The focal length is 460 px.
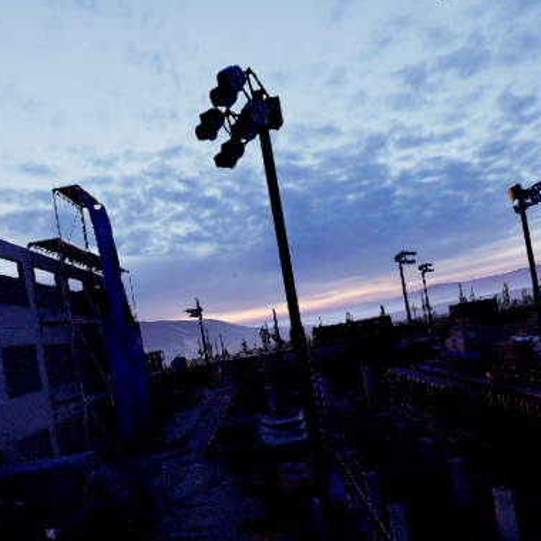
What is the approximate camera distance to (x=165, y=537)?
13283 millimetres

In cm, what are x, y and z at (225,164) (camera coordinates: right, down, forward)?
(-122, -270, 1239)

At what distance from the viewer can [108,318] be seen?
106 feet

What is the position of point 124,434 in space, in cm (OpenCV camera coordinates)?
(-867, 980, 2559)

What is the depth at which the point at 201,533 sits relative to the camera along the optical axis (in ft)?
43.7

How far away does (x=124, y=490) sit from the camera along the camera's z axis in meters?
17.9

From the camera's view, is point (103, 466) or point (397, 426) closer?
point (103, 466)

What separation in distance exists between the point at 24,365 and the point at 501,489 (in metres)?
27.1

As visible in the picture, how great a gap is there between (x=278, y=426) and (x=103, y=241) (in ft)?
53.3

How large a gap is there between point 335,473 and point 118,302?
17759mm

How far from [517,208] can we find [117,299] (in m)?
24.1

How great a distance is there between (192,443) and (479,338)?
27160 millimetres

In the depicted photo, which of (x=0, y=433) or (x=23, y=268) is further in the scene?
(x=23, y=268)

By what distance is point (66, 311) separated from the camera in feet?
83.1

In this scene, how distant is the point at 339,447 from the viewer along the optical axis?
34757 millimetres

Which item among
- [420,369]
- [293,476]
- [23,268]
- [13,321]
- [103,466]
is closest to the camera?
[293,476]

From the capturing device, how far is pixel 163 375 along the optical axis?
150 feet

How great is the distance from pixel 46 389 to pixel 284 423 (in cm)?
1161

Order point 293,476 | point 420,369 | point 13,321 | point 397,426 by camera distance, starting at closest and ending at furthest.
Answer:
point 293,476 → point 13,321 → point 397,426 → point 420,369

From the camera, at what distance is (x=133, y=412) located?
28.1m

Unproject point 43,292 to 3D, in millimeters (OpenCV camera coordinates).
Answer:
(-16122, 1710, 31644)

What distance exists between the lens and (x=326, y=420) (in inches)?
1583

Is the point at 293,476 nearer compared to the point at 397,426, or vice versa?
the point at 293,476
